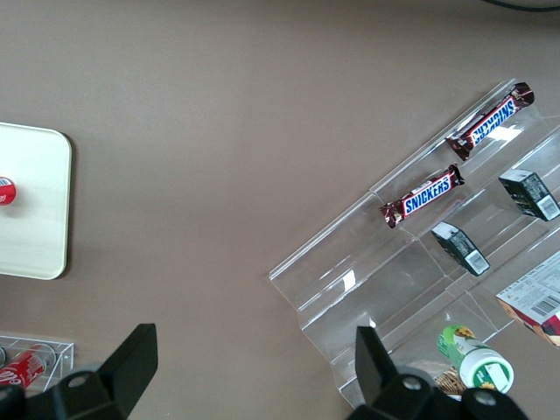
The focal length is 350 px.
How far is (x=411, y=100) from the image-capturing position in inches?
22.61

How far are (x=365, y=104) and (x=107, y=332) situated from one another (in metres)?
0.60

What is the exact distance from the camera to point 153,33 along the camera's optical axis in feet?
1.84

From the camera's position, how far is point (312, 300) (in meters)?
0.60

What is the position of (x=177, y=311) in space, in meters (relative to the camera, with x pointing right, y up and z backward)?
(-0.194, -0.186, -0.623)

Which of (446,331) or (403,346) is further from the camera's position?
(403,346)

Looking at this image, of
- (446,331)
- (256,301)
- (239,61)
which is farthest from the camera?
(256,301)

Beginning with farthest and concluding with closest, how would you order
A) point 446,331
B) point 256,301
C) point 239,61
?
point 256,301
point 239,61
point 446,331

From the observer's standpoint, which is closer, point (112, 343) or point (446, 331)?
point (446, 331)

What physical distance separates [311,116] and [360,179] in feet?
0.44

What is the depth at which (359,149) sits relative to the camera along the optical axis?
1.923ft

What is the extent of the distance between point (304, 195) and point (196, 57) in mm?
286

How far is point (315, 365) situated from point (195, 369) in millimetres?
219

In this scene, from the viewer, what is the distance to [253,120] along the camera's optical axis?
1.900ft

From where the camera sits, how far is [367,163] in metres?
0.59

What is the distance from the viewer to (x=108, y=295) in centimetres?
62.0

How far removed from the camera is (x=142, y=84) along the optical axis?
573mm

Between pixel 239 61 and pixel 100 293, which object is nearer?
pixel 239 61

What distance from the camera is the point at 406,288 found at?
0.61m

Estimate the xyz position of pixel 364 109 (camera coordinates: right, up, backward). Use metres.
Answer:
(0.131, 0.162, -0.576)

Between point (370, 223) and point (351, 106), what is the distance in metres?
0.20

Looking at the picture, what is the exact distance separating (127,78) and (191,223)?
260 millimetres

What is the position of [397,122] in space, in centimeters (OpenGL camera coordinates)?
(18.7, 14.2, -58.0)
